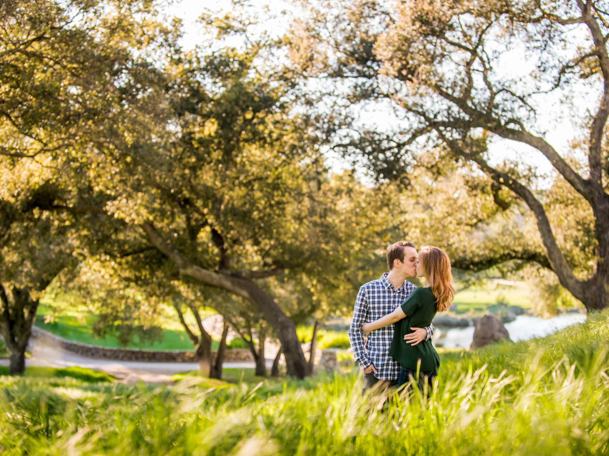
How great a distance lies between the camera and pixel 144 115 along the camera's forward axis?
427 inches

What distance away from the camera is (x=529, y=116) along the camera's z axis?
11.8 meters

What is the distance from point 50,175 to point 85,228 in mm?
2703

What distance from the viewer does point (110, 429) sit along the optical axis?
2.70 m

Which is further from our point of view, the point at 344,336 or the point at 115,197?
the point at 344,336

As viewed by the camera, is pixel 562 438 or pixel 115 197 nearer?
pixel 562 438

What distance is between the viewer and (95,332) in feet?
80.9

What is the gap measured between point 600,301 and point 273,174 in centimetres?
789

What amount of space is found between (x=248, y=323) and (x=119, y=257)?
30.1ft

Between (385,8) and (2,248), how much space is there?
11.1 metres

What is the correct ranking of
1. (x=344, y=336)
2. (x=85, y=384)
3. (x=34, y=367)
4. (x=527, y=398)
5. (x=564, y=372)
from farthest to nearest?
1. (x=344, y=336)
2. (x=34, y=367)
3. (x=85, y=384)
4. (x=564, y=372)
5. (x=527, y=398)

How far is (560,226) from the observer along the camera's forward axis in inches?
653

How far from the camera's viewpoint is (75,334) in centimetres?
3461

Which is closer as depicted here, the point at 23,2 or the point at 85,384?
the point at 23,2

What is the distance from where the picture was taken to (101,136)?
10188 millimetres

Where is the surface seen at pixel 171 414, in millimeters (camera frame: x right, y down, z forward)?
(-688, 969, 2893)

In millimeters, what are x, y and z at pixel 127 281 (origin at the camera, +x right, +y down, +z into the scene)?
(-4919, 1505, 15510)

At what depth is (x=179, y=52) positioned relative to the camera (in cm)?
1316

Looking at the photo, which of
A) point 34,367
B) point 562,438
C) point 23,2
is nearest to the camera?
point 562,438

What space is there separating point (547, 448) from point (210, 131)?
11.7 metres

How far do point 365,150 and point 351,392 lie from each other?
30.2 ft

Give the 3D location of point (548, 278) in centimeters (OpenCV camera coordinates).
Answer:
(980, 203, 2281)

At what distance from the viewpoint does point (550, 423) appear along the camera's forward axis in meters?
2.48
